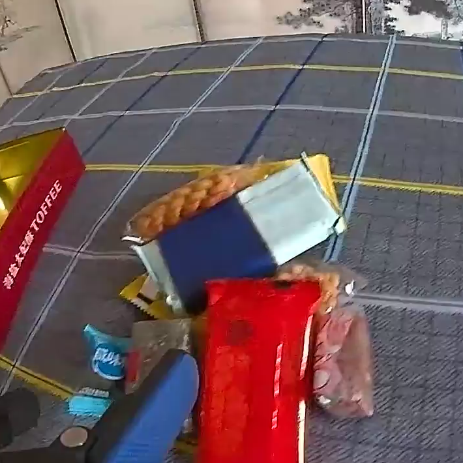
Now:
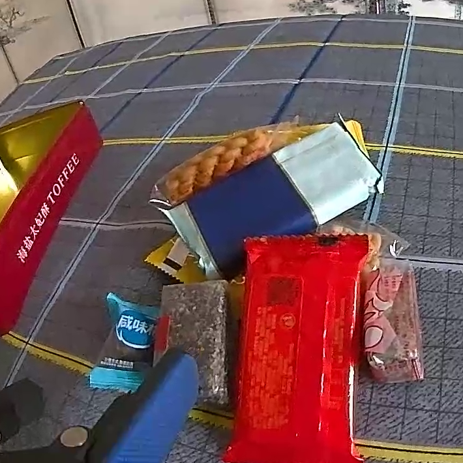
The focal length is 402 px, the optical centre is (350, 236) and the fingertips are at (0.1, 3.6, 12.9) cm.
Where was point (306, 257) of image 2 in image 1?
[262, 300]
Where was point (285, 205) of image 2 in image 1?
[246, 247]
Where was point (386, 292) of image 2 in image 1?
[335, 336]
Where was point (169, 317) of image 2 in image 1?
[140, 352]
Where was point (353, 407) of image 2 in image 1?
[303, 441]
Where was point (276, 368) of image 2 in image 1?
[234, 402]
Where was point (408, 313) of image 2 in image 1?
[355, 357]
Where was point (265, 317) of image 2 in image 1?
[224, 355]
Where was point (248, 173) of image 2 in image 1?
[213, 214]
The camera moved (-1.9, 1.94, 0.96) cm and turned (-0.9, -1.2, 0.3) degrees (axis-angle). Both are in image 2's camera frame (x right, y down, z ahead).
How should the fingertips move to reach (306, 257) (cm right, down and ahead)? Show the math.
Match in image 1: (262, 300)
Lens distortion: small
With the camera's turn undone = (262, 300) rotated by (0.9, 1.2, -0.3) degrees = (271, 294)
Disparity in y = 294 - 257 = 37 px
Pixels from centre = 294 - 236 = 58 px
Depth = (focal length * move down - pixels from centre * move ahead) / disparity = (402 * 1.94 - 58 * 0.96) / 37 = (779.88 - 55.68) / 37 = 724.2 / 37 = 19.6 cm
Right of the camera = (x - centre x) * depth / focal length = (306 - 350) * 19.6 / 402 = -2.1 cm
Down from the camera = (y - centre y) * depth / focal length = (257 - 236) * 19.6 / 402 = 1.0 cm
Offset = (right, down, depth) - fingertips = (-2.1, 1.0, 19.6) - (0.1, 3.6, 12.9) = (-2.2, -2.6, 6.7) cm
If I closed now, would that point be between the fingertips? no
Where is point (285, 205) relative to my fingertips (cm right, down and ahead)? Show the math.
Match in image 1: (246, 247)
Lens distortion: small
With the camera's turn undone = (246, 247) rotated by (0.9, 1.2, -0.3) degrees = (255, 241)
Disparity in y = 241 - 205 = 36 px
Pixels from centre = 241 - 236 = 5 px
Depth = (focal length * move down - pixels from centre * move ahead) / disparity = (402 * 1.94 - 5 * 0.96) / 36 = (779.88 - 4.8) / 36 = 775.08 / 36 = 21.5 cm
Right of the camera = (x - centre x) * depth / focal length = (285 - 350) * 21.5 / 402 = -3.5 cm
Down from the camera = (y - centre y) * depth / focal length = (205 - 236) * 21.5 / 402 = -1.7 cm
Offset = (right, down, depth) - fingertips = (-3.5, -1.7, 21.5) - (0.1, 3.6, 12.9) = (-3.6, -5.3, 8.6) cm
If I closed now, would that point be between the fingertips? no
